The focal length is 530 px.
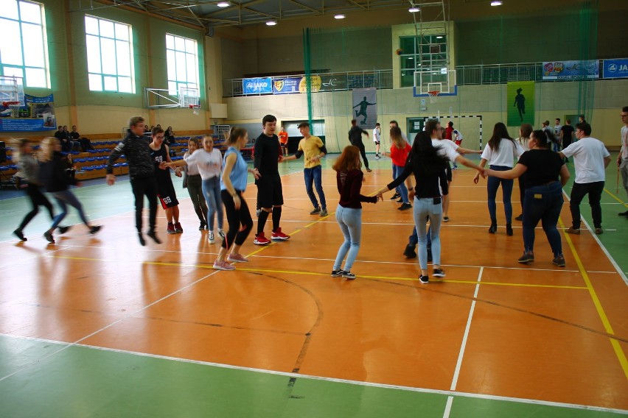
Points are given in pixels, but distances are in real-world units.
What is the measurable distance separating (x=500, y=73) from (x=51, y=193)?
28516 mm

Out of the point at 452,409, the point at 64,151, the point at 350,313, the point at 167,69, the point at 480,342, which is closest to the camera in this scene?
the point at 452,409

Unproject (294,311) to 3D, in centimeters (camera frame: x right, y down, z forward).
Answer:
(-21, 110, 569)

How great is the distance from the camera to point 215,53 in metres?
36.8

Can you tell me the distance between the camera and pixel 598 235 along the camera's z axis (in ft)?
29.2

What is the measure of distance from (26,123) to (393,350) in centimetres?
2326

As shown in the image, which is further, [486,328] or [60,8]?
[60,8]

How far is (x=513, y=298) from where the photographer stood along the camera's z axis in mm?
5887

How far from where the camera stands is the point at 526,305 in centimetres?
566

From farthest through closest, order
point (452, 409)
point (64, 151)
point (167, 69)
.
1. point (167, 69)
2. point (64, 151)
3. point (452, 409)

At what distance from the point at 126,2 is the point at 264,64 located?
46.5ft

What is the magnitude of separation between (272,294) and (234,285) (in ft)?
2.17

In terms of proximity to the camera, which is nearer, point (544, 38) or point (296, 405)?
point (296, 405)

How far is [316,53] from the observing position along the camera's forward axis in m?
34.7

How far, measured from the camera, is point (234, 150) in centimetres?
711

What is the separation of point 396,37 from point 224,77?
1248cm

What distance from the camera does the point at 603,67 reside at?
3077cm

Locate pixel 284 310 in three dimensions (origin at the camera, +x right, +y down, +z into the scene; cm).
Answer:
(-31, 110, 573)

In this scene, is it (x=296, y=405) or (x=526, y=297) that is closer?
(x=296, y=405)

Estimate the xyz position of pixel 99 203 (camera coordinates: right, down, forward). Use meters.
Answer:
(-6.08, -0.16, 15.08)

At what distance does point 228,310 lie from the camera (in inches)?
227

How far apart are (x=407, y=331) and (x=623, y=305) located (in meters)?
2.40

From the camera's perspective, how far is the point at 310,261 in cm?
780
